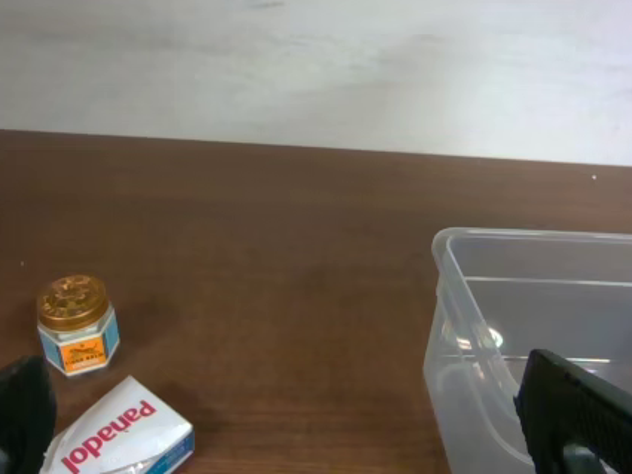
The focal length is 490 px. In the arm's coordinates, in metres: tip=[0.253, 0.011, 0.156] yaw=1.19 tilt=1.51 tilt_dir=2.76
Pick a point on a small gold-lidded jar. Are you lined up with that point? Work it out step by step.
Small gold-lidded jar: at (79, 339)
Spot straight below the gripper: below the picture
Offset right in the picture ≈ -0.113 m
Offset up in the picture ≈ 0.134 m
Picture right, in the arm's axes = (cos(yaw), sin(yaw)) = (cos(1.19), sin(1.19)) = (0.372, 0.928)
Picture up, in the arm's axes = (-sin(yaw), cos(yaw)) = (-0.928, 0.372)
Move = offset right × picture right + offset up × picture up = -0.113 × (0.372, 0.928) + 0.134 × (-0.928, 0.372) = (-0.166, -0.055) m
Target = tip + move = (0.253, 0.011) + (-0.166, -0.055) = (0.087, -0.044) m
Length of the move = √((-0.166)² + (-0.055)²) = 0.175 m
Lined up (within 0.02 m)? 0.175 ≥ 0.02, so no
